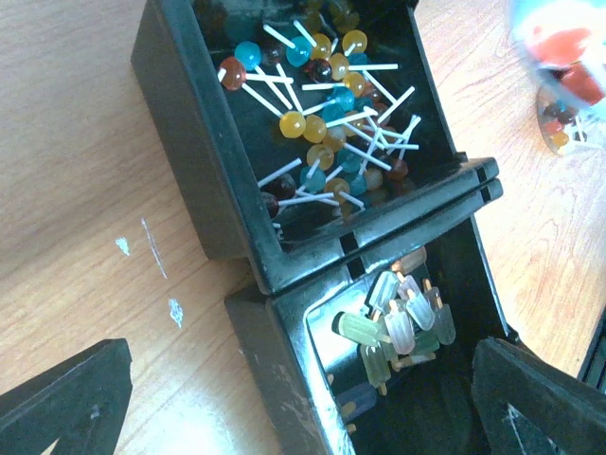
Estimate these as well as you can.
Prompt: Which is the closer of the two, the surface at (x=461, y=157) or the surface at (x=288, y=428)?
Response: surface at (x=288, y=428)

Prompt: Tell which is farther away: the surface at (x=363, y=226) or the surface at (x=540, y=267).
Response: surface at (x=540, y=267)

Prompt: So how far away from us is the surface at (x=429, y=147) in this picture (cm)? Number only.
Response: 23.0

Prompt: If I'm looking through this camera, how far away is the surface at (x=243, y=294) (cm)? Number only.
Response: 16.5

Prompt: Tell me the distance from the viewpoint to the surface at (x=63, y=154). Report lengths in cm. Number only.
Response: 15.4

